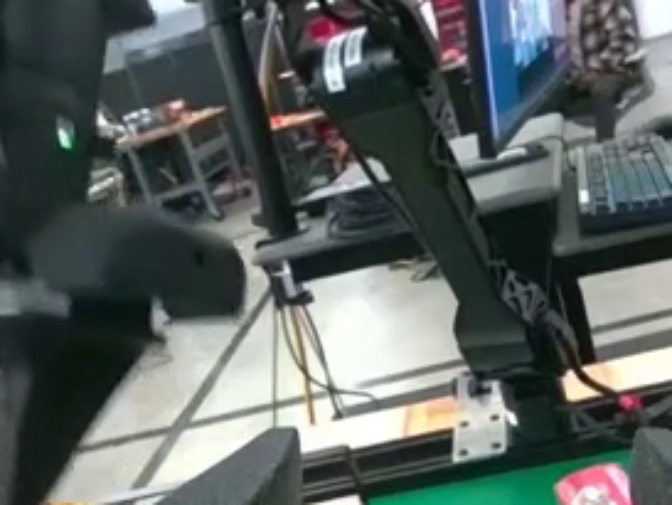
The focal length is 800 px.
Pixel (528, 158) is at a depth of 4.2ft.
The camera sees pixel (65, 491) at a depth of 9.7ft.
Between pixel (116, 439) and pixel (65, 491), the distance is 1.2ft.
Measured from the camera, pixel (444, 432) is 2.5ft away.
